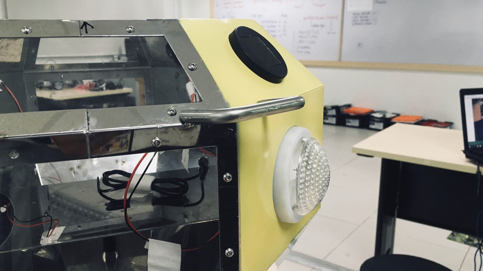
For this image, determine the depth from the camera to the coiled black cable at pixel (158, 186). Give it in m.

~0.878 m

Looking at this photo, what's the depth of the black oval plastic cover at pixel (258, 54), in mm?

~753 mm

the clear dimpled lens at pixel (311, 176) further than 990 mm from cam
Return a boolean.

false

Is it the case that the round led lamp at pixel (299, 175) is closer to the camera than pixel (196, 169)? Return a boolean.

true

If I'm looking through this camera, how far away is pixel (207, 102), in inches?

~25.6 in

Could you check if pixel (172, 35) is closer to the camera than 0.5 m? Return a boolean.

false

